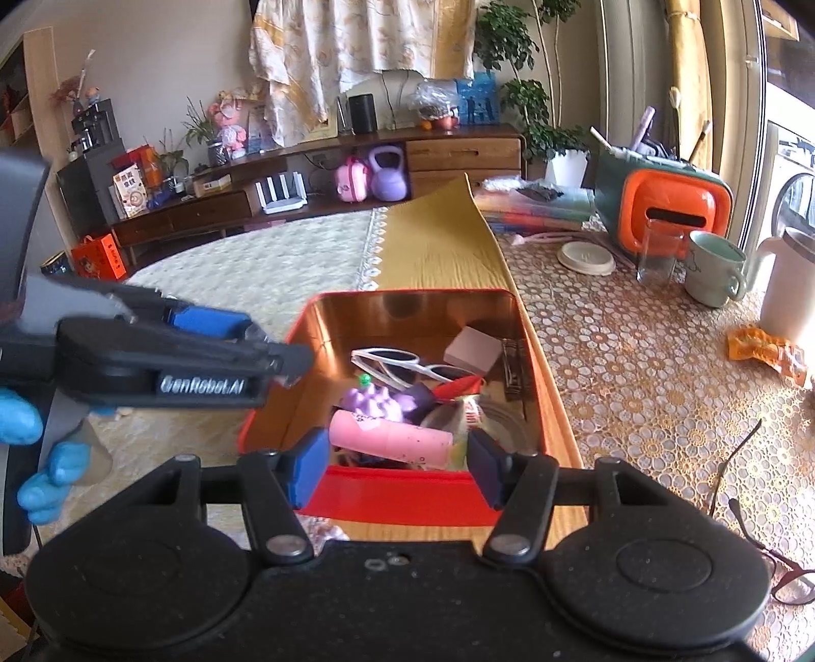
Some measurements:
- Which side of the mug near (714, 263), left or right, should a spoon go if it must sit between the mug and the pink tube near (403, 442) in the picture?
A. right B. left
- B. left
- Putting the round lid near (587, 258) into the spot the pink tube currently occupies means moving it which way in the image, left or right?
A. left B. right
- A. left
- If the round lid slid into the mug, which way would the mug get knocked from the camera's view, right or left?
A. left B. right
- B. right
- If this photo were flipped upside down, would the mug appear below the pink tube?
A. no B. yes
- B. yes
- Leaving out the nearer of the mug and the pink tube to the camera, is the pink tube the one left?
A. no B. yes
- A. no
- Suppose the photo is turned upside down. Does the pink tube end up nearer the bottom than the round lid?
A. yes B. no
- B. no
